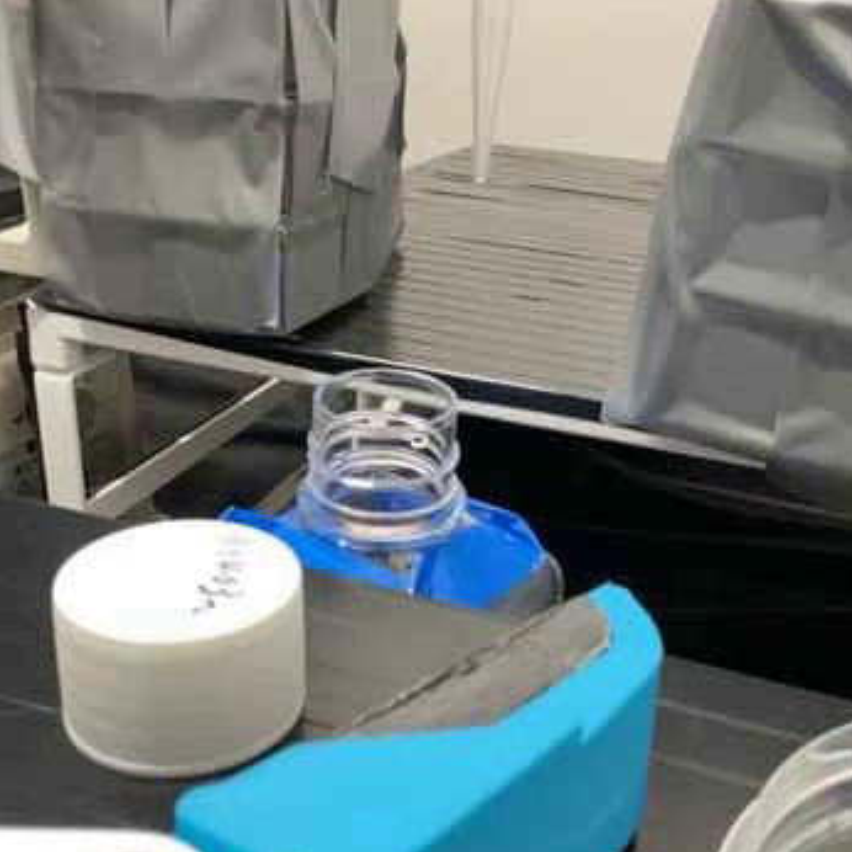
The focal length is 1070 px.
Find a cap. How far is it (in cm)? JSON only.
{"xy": [180, 641], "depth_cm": 16.3}
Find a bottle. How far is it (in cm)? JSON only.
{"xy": [385, 474], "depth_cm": 25.6}
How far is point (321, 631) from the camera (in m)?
0.216
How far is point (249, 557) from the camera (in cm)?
18.4
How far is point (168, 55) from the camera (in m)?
0.321
